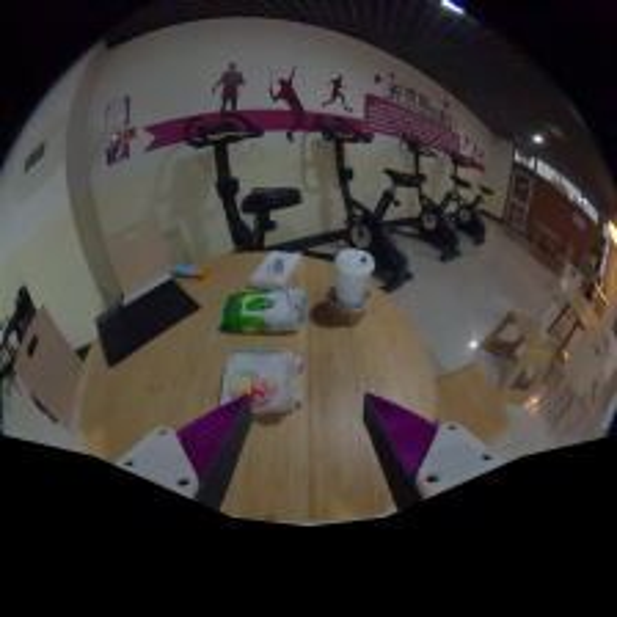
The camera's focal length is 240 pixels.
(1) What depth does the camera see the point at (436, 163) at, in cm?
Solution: about 311.2 cm
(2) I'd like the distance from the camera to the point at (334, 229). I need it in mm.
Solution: about 2816 mm
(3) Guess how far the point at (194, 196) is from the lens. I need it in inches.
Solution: about 68.3 in
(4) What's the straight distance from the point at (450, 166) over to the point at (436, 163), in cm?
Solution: about 59.5 cm
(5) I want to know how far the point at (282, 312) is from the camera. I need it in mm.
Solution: about 565 mm
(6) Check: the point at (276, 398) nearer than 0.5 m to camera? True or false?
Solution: true
